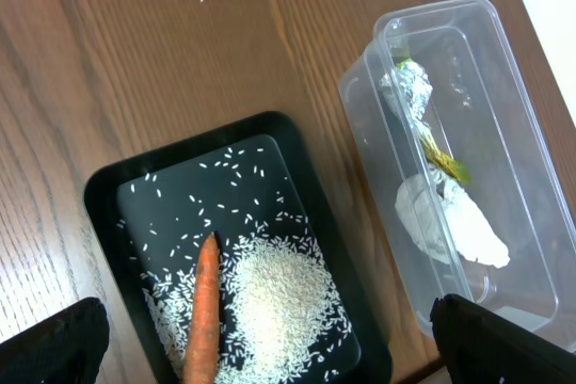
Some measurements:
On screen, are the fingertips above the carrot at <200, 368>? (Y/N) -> Y.
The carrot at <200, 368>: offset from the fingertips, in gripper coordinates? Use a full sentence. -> The TCP reaches the carrot at <200, 368> after a tool-frame translation of 0.05 meters left, 0.18 meters down and 0.12 meters forward.
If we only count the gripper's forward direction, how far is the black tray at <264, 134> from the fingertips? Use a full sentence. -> Along where the gripper points, the separation between its tips and the black tray at <264, 134> is 0.26 meters.
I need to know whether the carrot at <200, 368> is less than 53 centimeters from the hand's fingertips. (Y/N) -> Y.
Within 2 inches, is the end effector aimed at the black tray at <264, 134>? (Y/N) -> Y.
